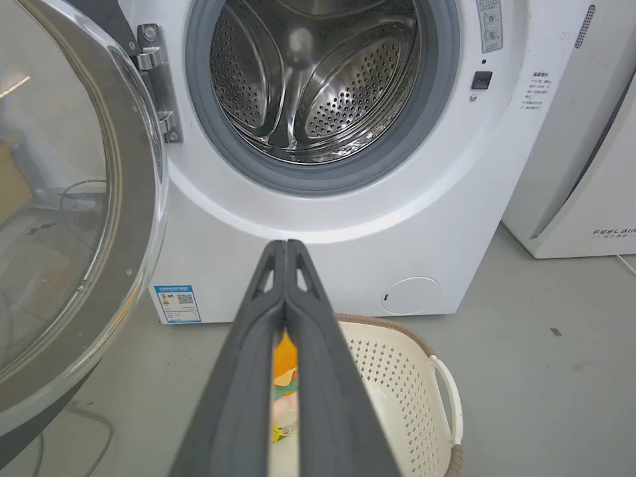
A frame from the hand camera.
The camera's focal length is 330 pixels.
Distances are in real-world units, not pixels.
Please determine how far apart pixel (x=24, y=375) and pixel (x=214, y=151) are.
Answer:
327mm
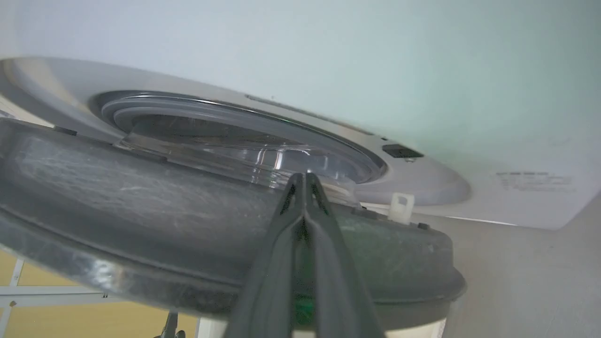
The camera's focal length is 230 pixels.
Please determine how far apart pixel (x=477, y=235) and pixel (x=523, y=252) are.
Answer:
80mm
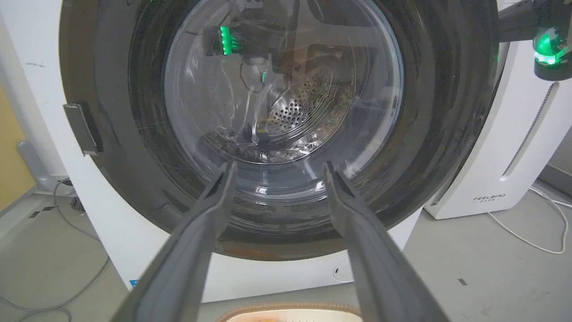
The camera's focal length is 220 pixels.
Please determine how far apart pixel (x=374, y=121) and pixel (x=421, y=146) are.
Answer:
74mm
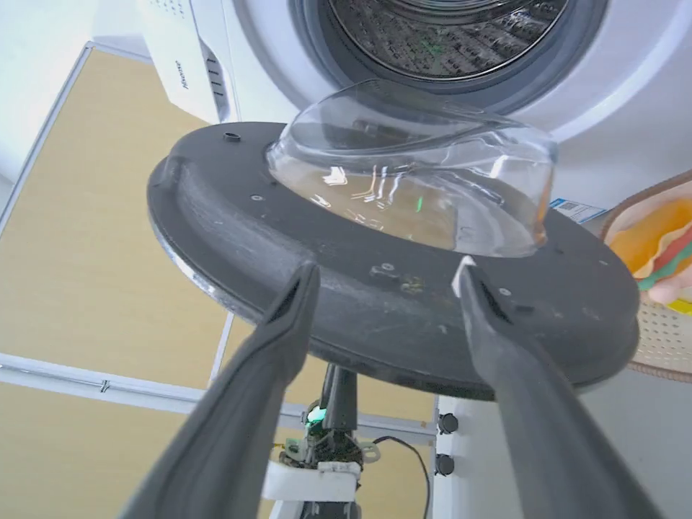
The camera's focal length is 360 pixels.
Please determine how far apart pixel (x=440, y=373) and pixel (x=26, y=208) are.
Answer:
1686mm
